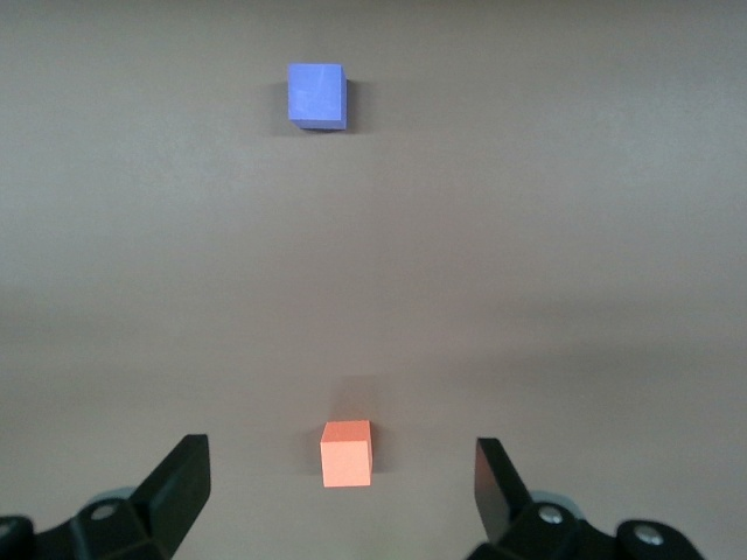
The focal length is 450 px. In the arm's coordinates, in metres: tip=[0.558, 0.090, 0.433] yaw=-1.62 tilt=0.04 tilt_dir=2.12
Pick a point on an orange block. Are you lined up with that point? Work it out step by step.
Orange block: pixel (347, 452)
Going straight down, the gripper lands at: (376, 281)
Gap right in the image: about -0.038 m
Gap up in the image: about -0.215 m
Image right, in the arm's axes = (cos(yaw), sin(yaw)) = (cos(-1.62), sin(-1.62)) = (-0.049, -0.999)
Image up, in the arm's axes = (-sin(yaw), cos(yaw)) = (0.999, -0.049)
Move = gap right * image right + gap up * image up = -0.038 * (-0.049, -0.999) + (-0.215) * (0.999, -0.049) = (-0.213, 0.048) m
Goal = tip + move = (0.558, 0.090) + (-0.213, 0.048) = (0.345, 0.138) m
Distance to move = sqrt((-0.213)^2 + 0.048^2) = 0.218 m
Lined up (within 0.02 m)? 0.218 >= 0.02, so no
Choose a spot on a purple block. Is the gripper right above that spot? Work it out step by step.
Purple block: pixel (316, 95)
Going straight down, the gripper lands at: (376, 281)
Gap right in the image: about -0.063 m
Gap up in the image: about 0.216 m
Image right, in the arm's axes = (cos(yaw), sin(yaw)) = (cos(-1.62), sin(-1.62)) = (-0.049, -0.999)
Image up, in the arm's axes = (-sin(yaw), cos(yaw)) = (0.999, -0.049)
Move = gap right * image right + gap up * image up = -0.063 * (-0.049, -0.999) + 0.216 * (0.999, -0.049) = (0.219, 0.052) m
Goal = tip + move = (0.558, 0.090) + (0.219, 0.052) = (0.777, 0.142) m
Distance to move = sqrt(0.219^2 + 0.052^2) = 0.225 m
Lined up (within 0.02 m)? 0.225 >= 0.02, so no
